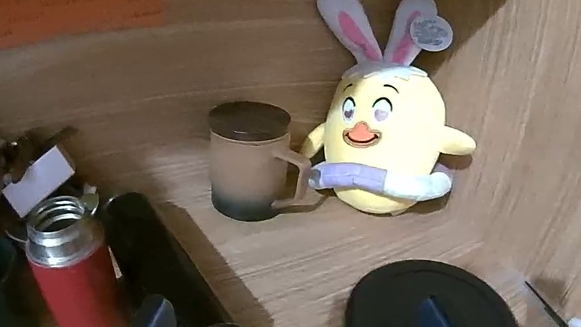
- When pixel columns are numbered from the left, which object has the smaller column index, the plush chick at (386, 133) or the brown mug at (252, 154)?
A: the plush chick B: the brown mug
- B
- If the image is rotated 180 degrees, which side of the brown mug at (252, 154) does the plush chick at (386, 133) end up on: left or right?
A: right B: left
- B
